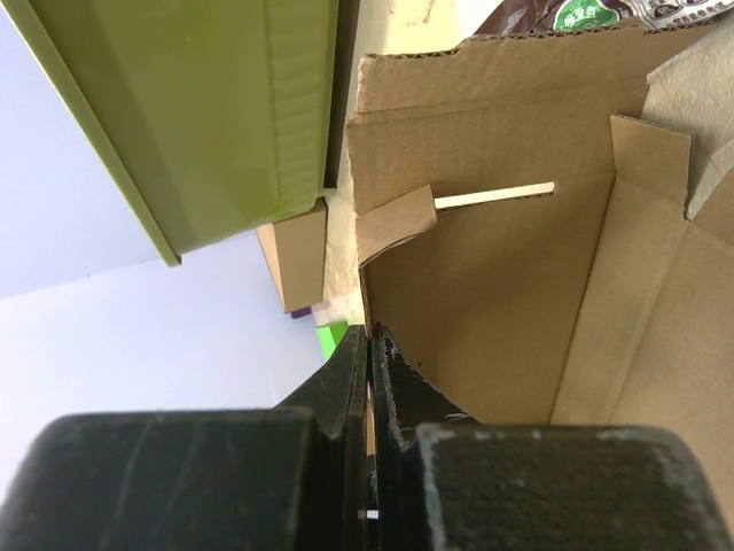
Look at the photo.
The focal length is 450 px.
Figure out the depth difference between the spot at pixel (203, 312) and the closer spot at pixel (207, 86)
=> about 24.6 inches
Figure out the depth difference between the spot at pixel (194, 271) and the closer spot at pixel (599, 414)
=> about 29.5 inches
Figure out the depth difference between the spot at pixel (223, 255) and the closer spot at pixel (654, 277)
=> about 32.1 inches
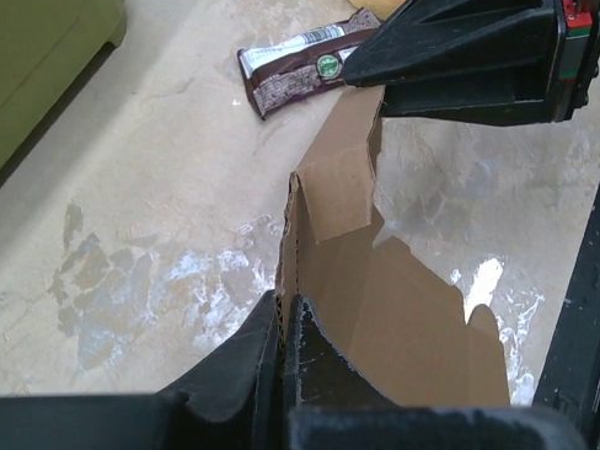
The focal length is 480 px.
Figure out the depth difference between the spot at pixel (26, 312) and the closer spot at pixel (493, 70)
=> about 4.7 inches
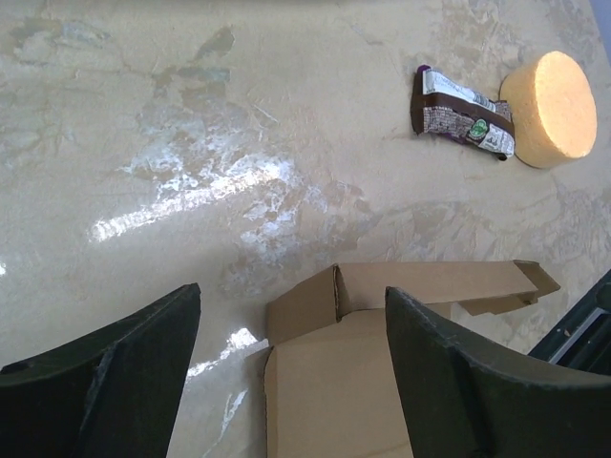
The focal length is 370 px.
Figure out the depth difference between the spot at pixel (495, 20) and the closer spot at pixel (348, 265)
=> about 8.4 inches
